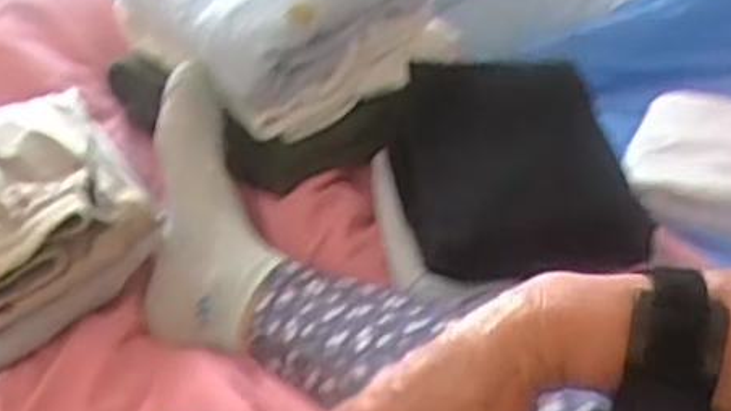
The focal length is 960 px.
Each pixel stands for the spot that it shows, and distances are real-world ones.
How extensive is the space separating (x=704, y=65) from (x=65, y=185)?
0.586 metres

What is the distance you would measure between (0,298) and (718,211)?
1.712 ft

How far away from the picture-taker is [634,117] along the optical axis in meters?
0.869

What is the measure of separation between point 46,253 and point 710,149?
513 millimetres

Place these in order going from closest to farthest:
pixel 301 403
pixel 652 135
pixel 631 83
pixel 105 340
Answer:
1. pixel 301 403
2. pixel 105 340
3. pixel 652 135
4. pixel 631 83

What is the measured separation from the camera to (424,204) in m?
0.669

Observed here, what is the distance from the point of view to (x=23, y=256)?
2.108 feet

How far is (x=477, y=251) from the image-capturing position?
63.6 cm

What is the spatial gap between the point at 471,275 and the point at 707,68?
1.333 ft

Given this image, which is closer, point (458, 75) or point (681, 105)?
point (458, 75)

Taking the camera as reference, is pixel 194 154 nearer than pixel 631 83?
Yes

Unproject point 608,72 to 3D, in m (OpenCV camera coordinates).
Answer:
(0.218, -0.120, 0.874)

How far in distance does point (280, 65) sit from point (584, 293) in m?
0.380

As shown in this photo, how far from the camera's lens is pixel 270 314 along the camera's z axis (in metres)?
0.645

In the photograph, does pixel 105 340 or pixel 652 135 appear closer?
pixel 105 340

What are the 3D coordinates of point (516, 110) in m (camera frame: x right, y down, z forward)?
(0.106, -0.066, 0.678)

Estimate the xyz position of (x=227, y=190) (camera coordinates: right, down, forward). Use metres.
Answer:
(-0.105, -0.012, 0.719)

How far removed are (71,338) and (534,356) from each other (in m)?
0.387

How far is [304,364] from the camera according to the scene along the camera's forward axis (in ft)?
1.997

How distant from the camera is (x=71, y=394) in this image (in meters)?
0.625

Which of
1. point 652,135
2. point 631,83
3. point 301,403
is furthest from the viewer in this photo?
point 631,83

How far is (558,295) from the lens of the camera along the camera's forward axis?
1.324 ft

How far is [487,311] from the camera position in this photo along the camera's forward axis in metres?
0.419
